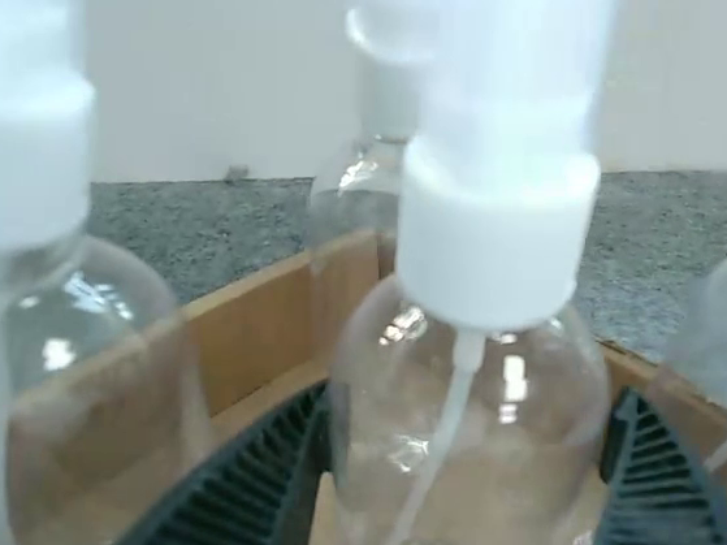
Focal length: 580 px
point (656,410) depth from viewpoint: 10.3 centimetres
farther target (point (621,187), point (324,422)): point (621,187)
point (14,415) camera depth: 8.2 centimetres
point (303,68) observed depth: 28.7 centimetres
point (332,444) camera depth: 10.1 centimetres
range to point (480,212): 6.4 centimetres
